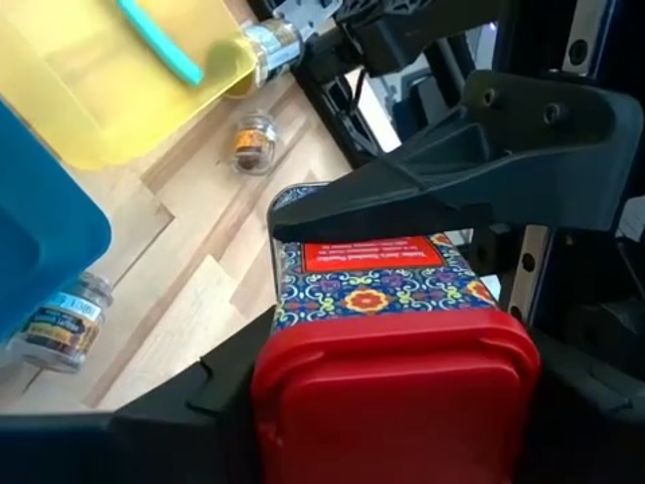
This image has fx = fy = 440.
| distance from camera to the red lid at 395,390 | 65 mm |
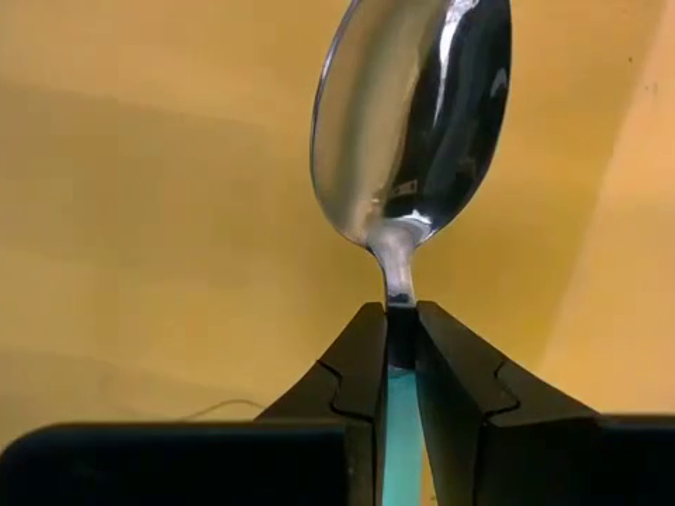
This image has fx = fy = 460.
| distance from camera to the spoon at 411,134 | 97 mm |
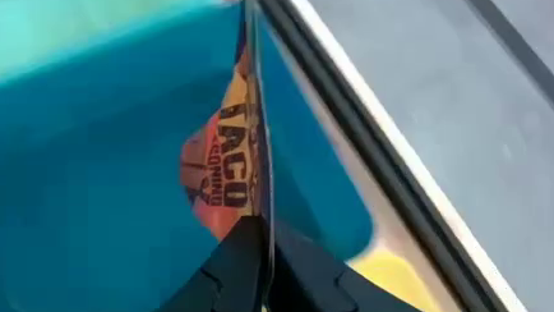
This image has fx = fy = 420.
| distance from camera to the surface at 54,235 | 276 mm |
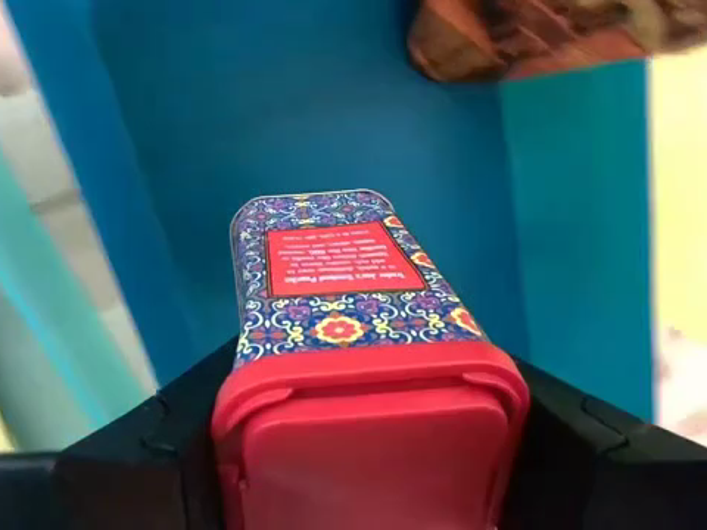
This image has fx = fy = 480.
| distance from camera to the surface at 215,324 | 206 mm |
